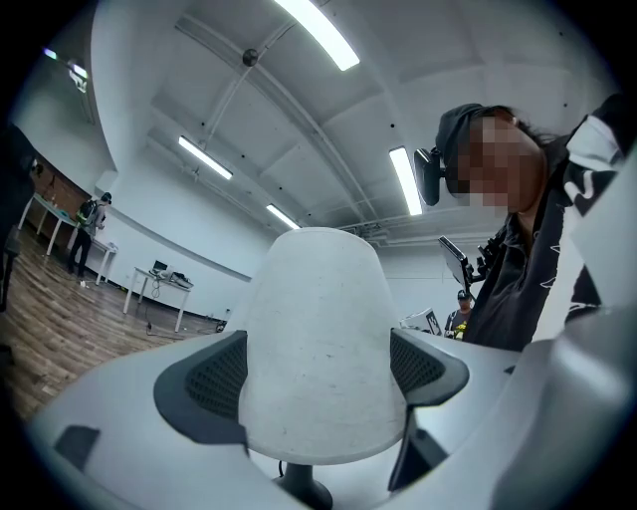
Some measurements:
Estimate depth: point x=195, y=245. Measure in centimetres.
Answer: Around 305.0 centimetres.
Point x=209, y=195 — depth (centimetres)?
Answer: 323.3 centimetres or so.
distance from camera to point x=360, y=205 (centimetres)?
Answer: Somewhere near 336.7 centimetres.
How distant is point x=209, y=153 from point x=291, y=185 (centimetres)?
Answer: Roughly 189.3 centimetres.
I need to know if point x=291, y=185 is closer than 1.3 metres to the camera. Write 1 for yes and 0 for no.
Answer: 0
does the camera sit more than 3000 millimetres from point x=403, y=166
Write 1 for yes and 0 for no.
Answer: 0
